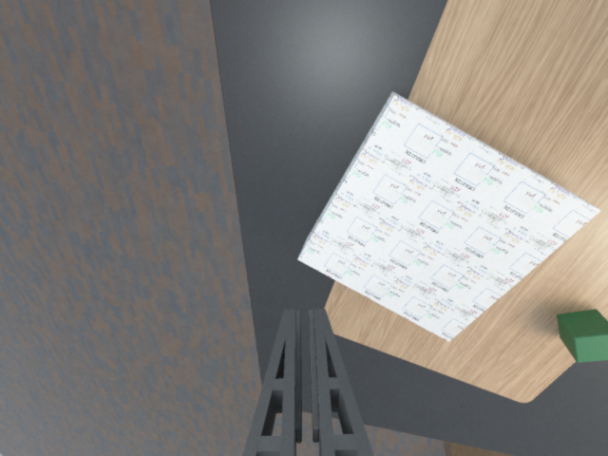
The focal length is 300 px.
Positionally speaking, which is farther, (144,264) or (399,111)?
(144,264)

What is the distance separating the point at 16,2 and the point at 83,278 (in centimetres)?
147.7

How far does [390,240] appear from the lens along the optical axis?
37.4 cm

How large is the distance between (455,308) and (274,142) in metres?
0.331

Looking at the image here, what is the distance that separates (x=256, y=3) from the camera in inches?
13.83

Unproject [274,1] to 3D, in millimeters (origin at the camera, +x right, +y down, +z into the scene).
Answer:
(-34, -260, 346)

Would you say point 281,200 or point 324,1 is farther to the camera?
point 281,200

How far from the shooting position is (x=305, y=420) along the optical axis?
83.47 inches

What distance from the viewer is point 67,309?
215.5 cm

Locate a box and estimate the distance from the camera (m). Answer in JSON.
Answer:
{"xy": [437, 220], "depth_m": 0.350}

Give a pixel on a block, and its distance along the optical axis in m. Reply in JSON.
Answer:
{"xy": [584, 334], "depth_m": 0.397}

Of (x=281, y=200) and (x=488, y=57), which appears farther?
(x=281, y=200)

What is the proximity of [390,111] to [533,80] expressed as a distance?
0.164 meters

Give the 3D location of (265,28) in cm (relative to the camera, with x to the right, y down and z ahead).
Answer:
(-4.6, -23.8, 36.1)

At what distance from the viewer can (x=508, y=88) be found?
0.333 meters

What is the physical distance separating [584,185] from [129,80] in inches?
61.15

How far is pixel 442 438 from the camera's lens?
0.618m

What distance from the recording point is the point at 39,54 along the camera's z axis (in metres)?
1.340

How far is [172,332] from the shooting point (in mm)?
2012
